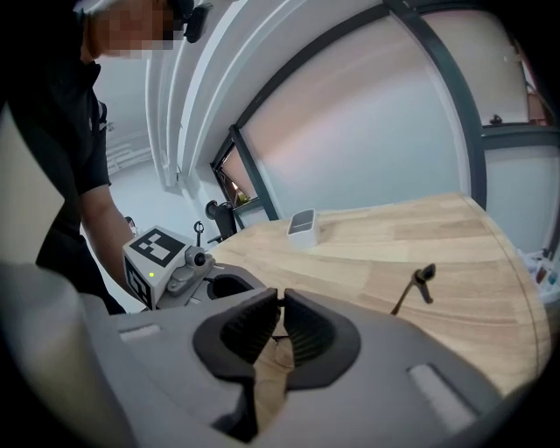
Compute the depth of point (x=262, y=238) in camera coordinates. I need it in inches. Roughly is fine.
~28 in
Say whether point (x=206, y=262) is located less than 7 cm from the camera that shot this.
No
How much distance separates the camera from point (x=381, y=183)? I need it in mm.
~735 mm
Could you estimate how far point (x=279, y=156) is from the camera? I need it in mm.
~1160 mm
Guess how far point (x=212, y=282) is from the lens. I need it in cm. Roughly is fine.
~15 cm
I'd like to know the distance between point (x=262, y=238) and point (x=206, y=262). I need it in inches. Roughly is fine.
~22 in
